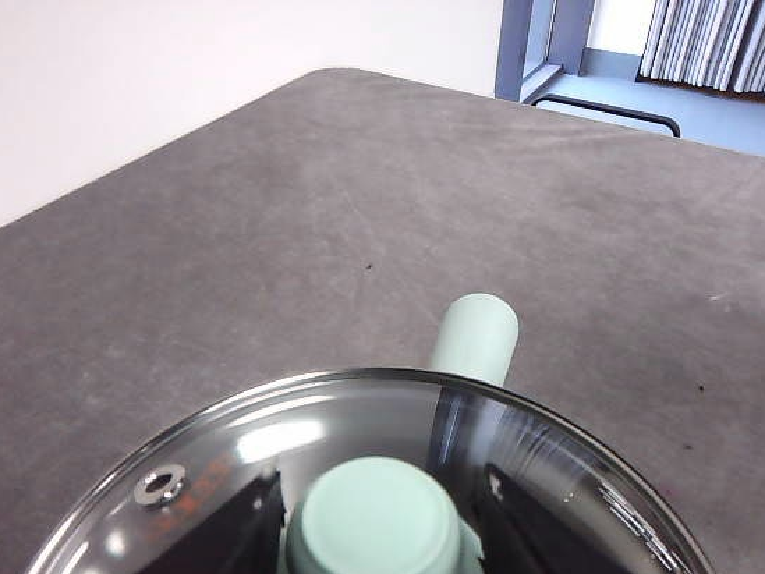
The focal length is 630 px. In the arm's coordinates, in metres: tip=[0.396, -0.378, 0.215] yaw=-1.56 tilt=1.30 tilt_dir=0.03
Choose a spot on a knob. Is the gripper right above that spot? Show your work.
Knob: at (374, 537)
Spot straight below the gripper: (386, 487)
Error right in the image ≈ -0.002 m
Error up in the image ≈ -0.016 m
Image right, in the arm's axes = (cos(yaw), sin(yaw)) = (cos(-1.56), sin(-1.56)) = (0.011, -1.000)
Image up, in the arm's axes = (-sin(yaw), cos(yaw)) = (1.000, 0.011)
Move = error right · image right + error up · image up = -0.002 · (0.011, -1.000) + (-0.016) · (1.000, 0.011) = (-0.016, 0.002) m
Target = tip + move = (0.396, -0.378) + (-0.016, 0.002) = (0.380, -0.376) m
Length of the move = √((-0.016)² + 0.002²) = 0.016 m
Lined up (within 0.02 m)? 0.016 < 0.02, so yes
